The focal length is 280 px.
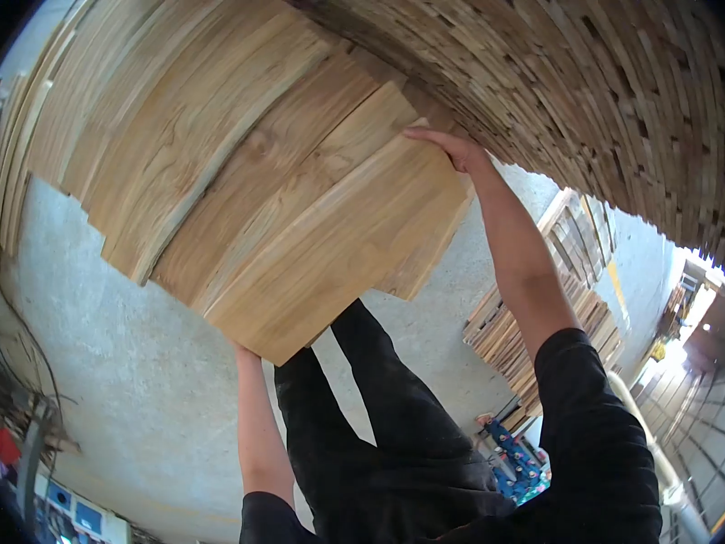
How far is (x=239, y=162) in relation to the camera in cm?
36.6

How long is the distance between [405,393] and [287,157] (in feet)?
1.491

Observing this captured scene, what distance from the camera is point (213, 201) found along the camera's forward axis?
1.238 feet

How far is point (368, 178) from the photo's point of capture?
412 millimetres

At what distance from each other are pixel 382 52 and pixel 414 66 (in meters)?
0.072

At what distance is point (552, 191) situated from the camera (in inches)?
43.40

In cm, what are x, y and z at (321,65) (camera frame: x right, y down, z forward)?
(-6.5, -31.3, 33.3)

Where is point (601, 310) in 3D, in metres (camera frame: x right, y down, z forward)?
(0.847, 0.135, 0.713)

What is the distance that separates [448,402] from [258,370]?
1.626 metres

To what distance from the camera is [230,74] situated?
29.0 centimetres

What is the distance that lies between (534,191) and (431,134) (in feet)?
3.263

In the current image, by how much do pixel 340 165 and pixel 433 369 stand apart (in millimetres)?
1293

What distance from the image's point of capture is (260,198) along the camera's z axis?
0.403m

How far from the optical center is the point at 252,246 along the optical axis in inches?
16.31

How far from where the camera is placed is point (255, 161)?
37.5 centimetres

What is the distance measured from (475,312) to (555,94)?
114.1 cm

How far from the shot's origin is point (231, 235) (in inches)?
16.09

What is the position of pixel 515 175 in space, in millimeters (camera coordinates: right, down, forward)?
(660, -424, 1029)
